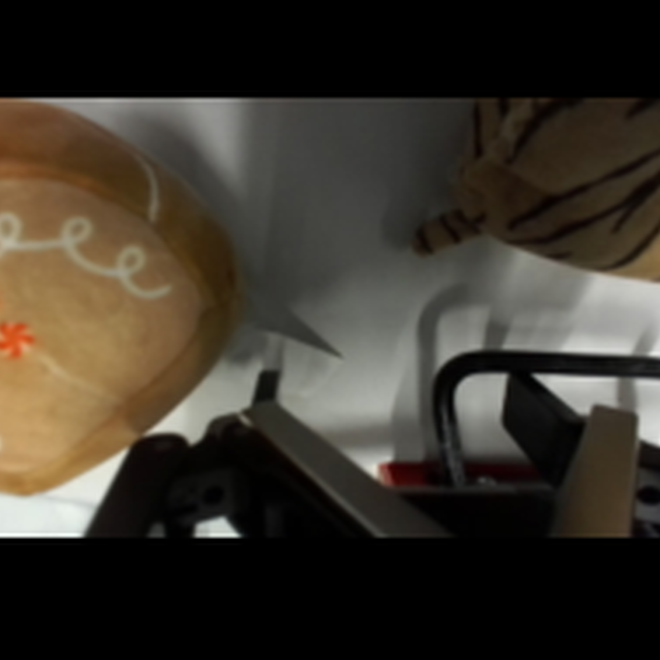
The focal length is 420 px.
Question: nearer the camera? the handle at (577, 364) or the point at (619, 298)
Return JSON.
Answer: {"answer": "handle at (577, 364)"}

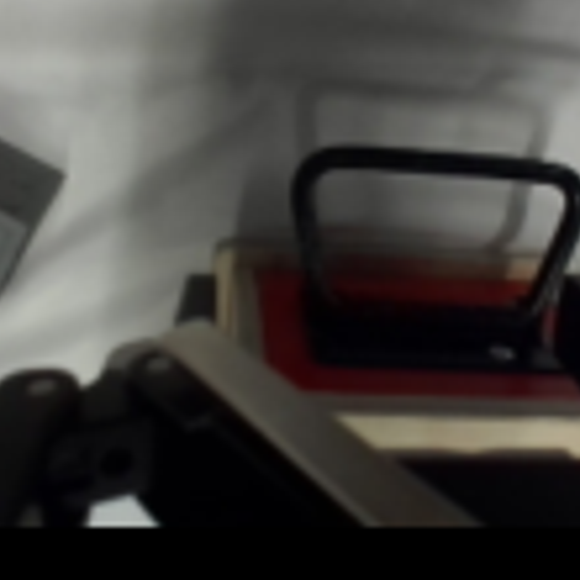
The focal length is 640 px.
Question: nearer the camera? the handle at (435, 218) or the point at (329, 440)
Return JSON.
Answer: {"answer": "point at (329, 440)"}

